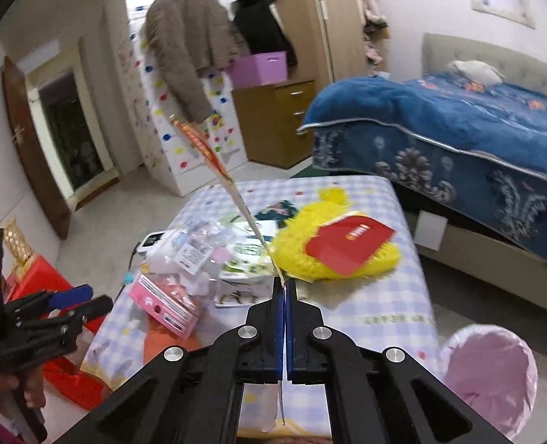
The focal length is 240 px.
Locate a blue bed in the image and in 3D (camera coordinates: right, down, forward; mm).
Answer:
(472,129), at (419, -203, 338)

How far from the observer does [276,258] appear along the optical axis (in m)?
0.272

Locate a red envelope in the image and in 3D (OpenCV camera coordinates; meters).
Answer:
(350, 247), at (0.091, 0.030, 0.268)

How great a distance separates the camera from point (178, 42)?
1016 millimetres

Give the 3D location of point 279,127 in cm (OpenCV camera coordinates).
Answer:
(3.5, -60.5, 143.3)

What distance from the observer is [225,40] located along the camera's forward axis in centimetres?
121.1

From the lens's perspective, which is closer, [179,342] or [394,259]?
[179,342]

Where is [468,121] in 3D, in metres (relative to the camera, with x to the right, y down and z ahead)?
(0.431, -0.231, 0.352)

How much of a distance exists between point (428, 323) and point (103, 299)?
0.348 meters

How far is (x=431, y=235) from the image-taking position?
54.2cm

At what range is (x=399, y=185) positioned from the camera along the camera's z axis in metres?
0.565

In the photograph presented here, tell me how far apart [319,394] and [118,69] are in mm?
2343

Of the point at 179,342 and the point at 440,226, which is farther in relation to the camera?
the point at 440,226

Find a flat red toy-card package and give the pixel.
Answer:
[220, 167]

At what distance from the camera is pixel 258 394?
0.185 meters

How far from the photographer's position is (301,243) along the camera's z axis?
0.892ft

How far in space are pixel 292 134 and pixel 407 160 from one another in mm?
1127

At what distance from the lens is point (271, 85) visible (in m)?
1.267

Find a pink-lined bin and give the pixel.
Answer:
(487, 377)

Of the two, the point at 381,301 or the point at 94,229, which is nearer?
the point at 381,301

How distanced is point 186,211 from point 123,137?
112.26 inches
